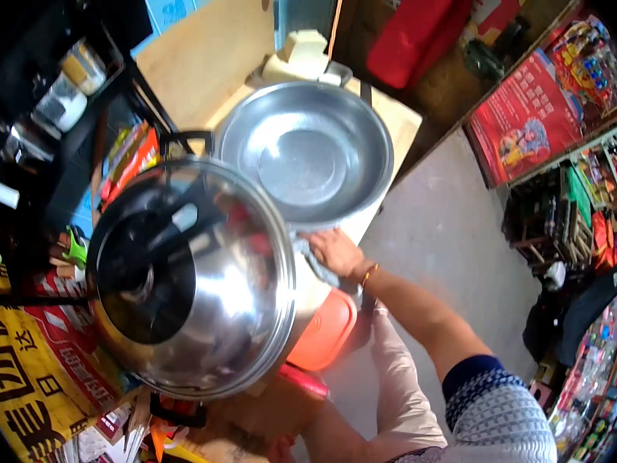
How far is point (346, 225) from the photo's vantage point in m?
0.529

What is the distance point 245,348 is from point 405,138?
25.54 inches

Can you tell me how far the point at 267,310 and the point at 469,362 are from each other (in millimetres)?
265

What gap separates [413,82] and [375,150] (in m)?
0.333

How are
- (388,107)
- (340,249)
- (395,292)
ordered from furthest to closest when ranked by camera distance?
(388,107)
(340,249)
(395,292)

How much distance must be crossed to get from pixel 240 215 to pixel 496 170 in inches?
73.15

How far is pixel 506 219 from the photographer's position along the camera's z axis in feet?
4.745

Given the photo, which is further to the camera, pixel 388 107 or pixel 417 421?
pixel 388 107

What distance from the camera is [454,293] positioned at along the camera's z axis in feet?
3.901

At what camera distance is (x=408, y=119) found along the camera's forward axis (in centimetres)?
61.8

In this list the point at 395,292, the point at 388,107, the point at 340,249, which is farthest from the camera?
the point at 388,107

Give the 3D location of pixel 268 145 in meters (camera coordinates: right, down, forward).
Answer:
(-0.099, -0.213, 0.556)

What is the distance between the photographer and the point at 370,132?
48.9cm

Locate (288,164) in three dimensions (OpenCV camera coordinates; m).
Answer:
(-0.048, -0.161, 0.554)

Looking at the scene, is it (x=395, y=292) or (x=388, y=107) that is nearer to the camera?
(x=395, y=292)

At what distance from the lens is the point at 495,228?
4.619 ft

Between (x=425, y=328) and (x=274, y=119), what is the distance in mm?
581

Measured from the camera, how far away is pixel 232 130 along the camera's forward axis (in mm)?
467

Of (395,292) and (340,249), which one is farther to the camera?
(340,249)

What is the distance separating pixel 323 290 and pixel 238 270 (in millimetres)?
261

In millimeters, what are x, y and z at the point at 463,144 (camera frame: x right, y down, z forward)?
(1277, -740, 1566)

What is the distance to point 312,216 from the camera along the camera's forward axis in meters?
0.517

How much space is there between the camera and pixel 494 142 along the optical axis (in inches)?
50.63
